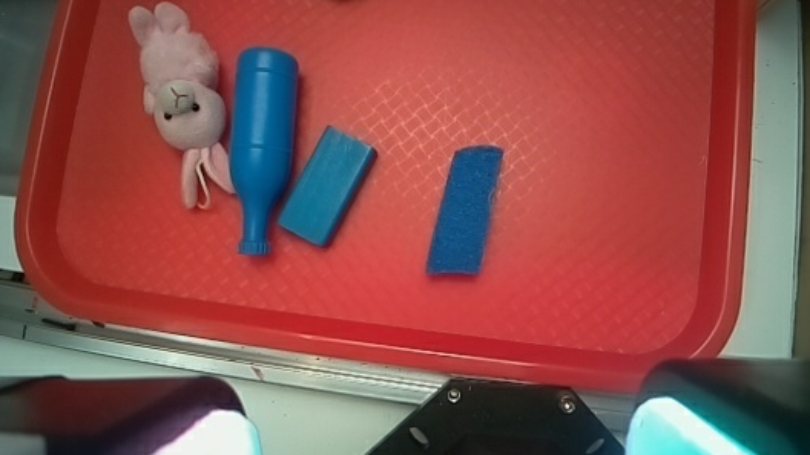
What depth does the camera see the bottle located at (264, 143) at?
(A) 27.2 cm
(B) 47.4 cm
(A)
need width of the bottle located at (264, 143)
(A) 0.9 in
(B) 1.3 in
(B)
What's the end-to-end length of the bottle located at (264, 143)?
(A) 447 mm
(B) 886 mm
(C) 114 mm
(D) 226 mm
(C)
